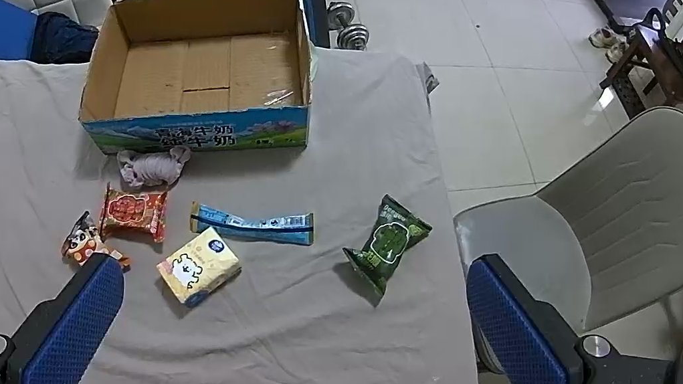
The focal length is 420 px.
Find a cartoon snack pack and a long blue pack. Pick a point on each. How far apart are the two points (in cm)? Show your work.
Cartoon snack pack: at (82, 243), depth ≈ 47.3 cm
Long blue pack: at (253, 228), depth ≈ 52.2 cm
Offset across the image ≈ 22.1 cm
Depth offset = 52.2 − 47.3 = 4.9 cm
Distance = √(offset across the image² + depth offset²) = √(22.1² + 4.9²) = 22.6 cm
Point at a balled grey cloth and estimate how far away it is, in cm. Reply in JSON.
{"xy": [154, 168], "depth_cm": 54.8}
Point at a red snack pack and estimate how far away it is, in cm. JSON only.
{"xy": [134, 213], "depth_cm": 51.7}
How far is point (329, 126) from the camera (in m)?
0.625
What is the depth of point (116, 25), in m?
0.646
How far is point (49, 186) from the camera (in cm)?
55.3
